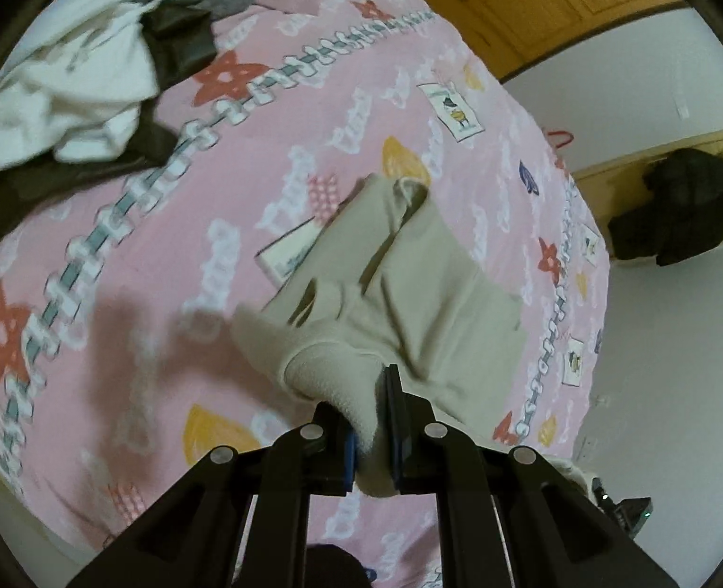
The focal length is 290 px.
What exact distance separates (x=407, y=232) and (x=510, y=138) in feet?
1.788

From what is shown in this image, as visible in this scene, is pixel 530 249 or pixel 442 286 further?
pixel 530 249

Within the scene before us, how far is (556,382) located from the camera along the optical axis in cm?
68.0

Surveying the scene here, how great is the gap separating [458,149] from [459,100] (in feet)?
0.547

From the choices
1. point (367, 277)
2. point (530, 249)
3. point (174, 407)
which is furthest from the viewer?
point (530, 249)

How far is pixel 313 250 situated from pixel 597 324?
1113 mm

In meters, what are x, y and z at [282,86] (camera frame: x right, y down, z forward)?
(-0.122, -0.315, 0.352)

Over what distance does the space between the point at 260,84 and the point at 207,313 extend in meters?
0.335

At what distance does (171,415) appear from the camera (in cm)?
26.6

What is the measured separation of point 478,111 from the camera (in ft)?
1.959

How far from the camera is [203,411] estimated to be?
286 mm

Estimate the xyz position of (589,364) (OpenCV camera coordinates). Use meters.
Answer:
(0.843, 0.253, 0.817)

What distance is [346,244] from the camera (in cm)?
39.1

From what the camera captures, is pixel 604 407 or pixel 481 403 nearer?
pixel 481 403

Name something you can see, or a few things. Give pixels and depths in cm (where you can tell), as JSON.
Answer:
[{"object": "white wall", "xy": [651, 319]}, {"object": "pink bedspread", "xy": [178, 272], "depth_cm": 28.2}]

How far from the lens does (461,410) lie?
469 mm

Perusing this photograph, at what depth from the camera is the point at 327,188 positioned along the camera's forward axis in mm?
382

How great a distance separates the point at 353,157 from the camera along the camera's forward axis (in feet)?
1.342
